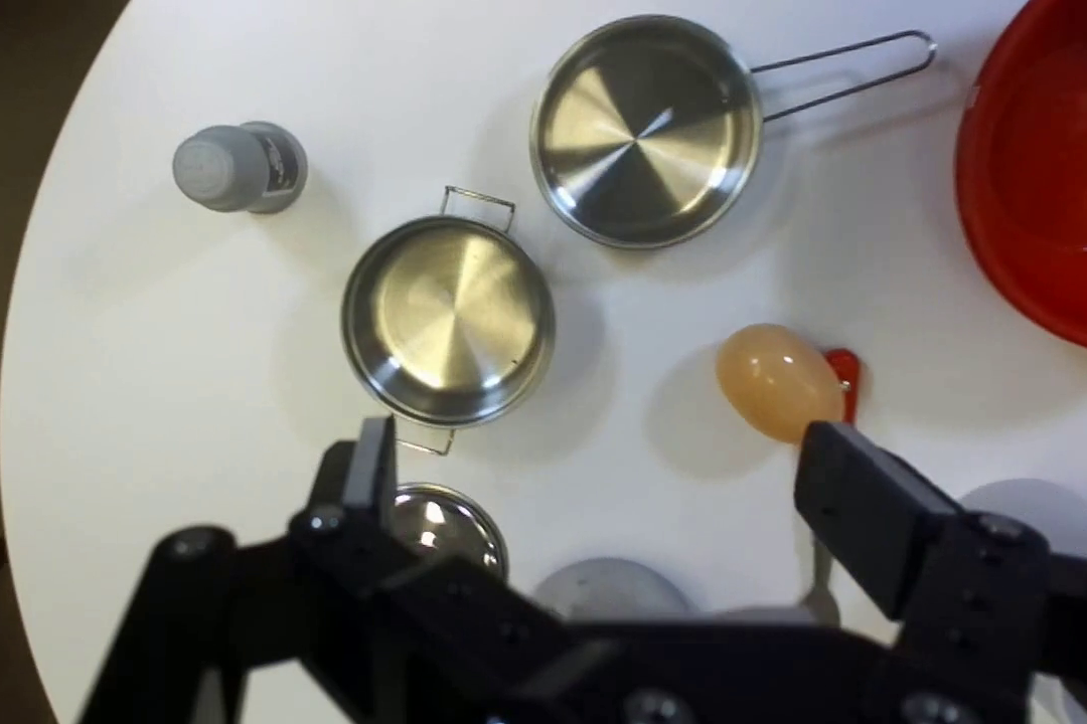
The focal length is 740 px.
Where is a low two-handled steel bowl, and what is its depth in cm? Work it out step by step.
Location: (448, 303)
Opposite edges: (392, 231), (512, 405)
Size in pixels = √((512 - 392)² + (405 - 231)²) = 211 px
Physical size ≈ 9.9 cm
Depth = focal length · physical size / size in pixels = 740 · 9.9 / 211 = 34.7 cm
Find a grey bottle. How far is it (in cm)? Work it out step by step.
Location: (238, 162)
Opposite edges: (240, 125), (240, 210)
Size in pixels = 210 - 125 = 85 px
Physical size ≈ 3.6 cm
Depth = focal length · physical size / size in pixels = 740 · 3.6 / 85 = 31.3 cm
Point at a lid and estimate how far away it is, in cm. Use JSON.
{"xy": [443, 524], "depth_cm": 39.8}
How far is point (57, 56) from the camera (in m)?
1.108
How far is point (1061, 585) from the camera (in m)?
0.111
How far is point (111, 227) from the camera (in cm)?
39.7
